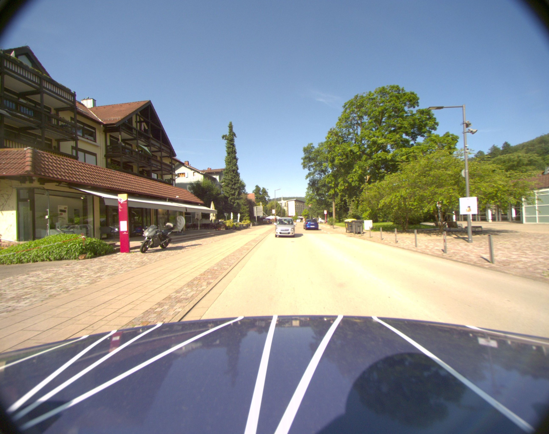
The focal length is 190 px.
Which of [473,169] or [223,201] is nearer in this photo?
[473,169]

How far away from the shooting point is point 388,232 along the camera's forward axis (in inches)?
744

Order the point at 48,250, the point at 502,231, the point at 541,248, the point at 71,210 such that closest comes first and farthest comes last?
the point at 48,250 < the point at 541,248 < the point at 71,210 < the point at 502,231

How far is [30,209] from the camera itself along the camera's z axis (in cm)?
869

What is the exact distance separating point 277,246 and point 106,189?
32.8 feet

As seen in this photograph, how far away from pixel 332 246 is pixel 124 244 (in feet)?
39.2

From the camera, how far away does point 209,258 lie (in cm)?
792

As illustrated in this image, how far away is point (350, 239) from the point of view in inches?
604

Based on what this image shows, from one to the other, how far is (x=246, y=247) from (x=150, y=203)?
7554 millimetres

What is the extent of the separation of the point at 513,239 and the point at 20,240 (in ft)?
82.1

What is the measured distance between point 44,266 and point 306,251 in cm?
1029

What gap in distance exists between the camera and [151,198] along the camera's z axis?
14433 mm

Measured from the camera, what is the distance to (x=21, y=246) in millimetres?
8312

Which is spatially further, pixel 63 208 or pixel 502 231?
pixel 502 231

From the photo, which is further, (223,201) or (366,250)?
(223,201)

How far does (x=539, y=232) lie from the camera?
12731 mm

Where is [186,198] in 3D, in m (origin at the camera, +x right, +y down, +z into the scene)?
(-8.63, -1.98, 18.77)

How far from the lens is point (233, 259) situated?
7883 millimetres

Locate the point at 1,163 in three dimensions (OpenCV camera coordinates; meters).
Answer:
(-11.37, -2.28, 7.99)

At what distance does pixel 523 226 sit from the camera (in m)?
17.2

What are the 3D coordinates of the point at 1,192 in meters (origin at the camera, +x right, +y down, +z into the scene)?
(-12.24, -1.17, 8.61)

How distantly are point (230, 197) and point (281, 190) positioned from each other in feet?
34.0

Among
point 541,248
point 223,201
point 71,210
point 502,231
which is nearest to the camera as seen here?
point 541,248
